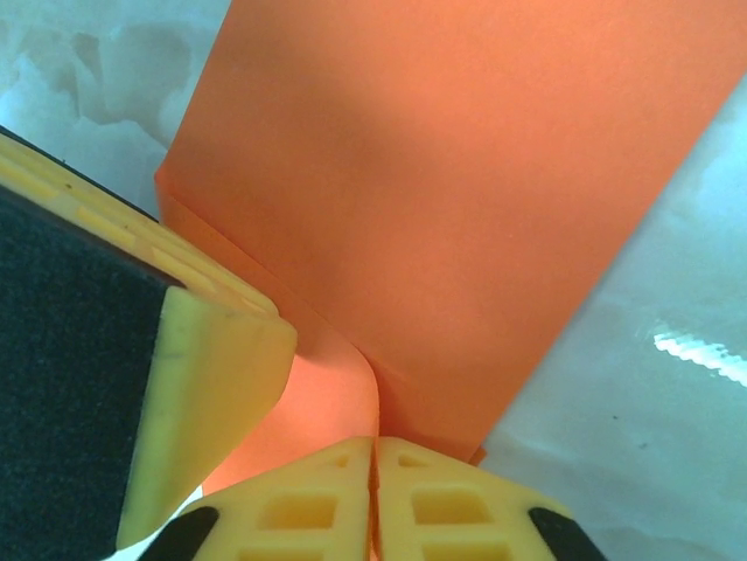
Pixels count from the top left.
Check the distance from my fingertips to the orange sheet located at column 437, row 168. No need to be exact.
roughly 6 cm
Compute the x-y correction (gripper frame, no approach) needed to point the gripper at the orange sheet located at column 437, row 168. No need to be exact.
1 cm right; 5 cm up
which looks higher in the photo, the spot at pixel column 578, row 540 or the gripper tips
the gripper tips
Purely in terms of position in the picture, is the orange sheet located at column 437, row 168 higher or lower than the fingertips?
higher
